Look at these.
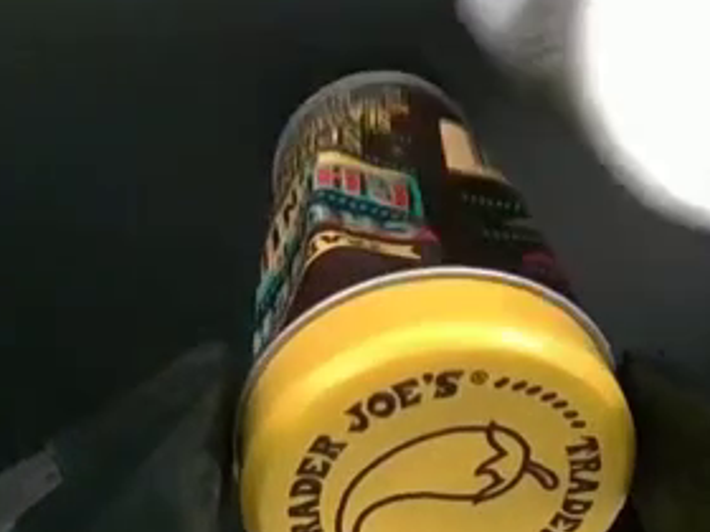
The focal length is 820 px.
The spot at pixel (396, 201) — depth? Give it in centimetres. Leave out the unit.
11.6
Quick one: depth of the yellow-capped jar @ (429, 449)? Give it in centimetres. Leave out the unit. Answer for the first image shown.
9.3
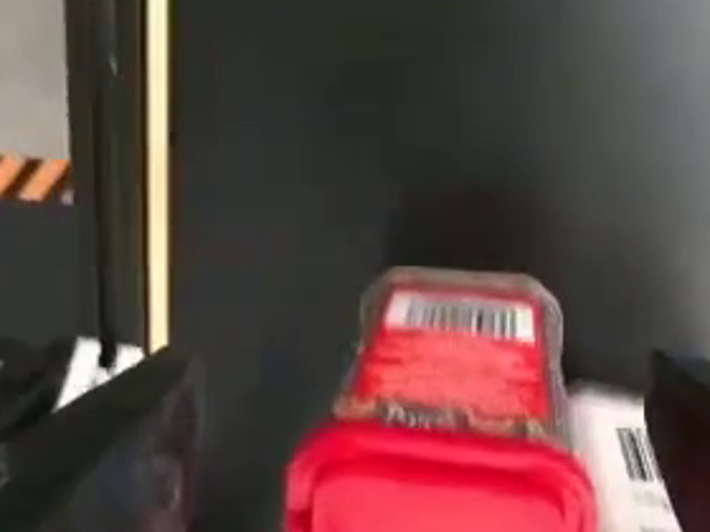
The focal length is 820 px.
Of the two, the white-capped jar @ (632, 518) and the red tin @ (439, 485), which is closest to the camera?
red tin
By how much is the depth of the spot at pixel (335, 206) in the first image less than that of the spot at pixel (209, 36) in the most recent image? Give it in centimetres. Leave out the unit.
7.7
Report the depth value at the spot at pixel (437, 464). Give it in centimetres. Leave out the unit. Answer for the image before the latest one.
9.4
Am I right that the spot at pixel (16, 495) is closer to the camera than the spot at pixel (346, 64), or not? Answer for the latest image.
Yes
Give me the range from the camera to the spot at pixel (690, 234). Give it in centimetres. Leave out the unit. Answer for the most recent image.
18.9
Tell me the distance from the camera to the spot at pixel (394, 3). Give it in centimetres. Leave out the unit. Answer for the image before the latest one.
19.2
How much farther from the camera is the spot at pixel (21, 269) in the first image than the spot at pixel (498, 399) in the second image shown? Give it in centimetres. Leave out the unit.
8.5
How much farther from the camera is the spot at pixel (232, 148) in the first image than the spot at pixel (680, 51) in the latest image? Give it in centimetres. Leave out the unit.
3.2
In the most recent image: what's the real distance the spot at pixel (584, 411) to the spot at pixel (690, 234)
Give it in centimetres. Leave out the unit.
4.9
